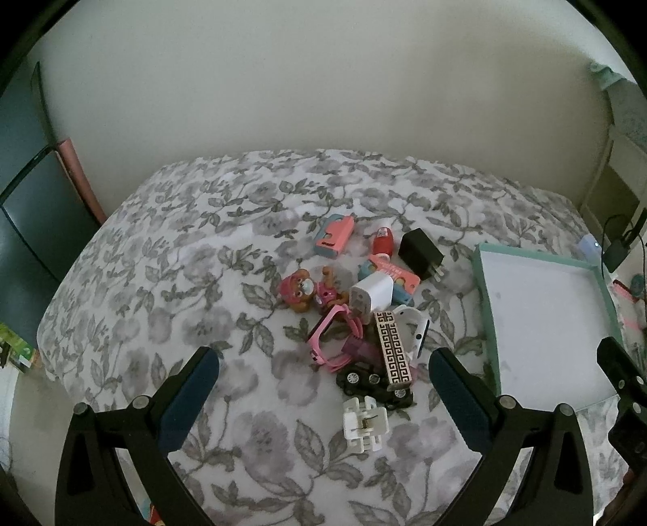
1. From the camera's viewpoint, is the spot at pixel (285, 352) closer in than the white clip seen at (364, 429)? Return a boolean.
false
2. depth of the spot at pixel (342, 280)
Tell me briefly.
About 30.4 cm from the camera.
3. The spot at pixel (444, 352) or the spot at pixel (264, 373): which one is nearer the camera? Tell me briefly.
The spot at pixel (444, 352) sits closer.
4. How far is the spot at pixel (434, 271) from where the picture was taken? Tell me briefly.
The spot at pixel (434, 271) sits about 28.2 cm away.
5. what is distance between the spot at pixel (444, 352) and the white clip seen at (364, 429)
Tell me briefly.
About 10.8 cm apart.
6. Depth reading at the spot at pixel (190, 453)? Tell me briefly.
I'd say 18.4 cm.
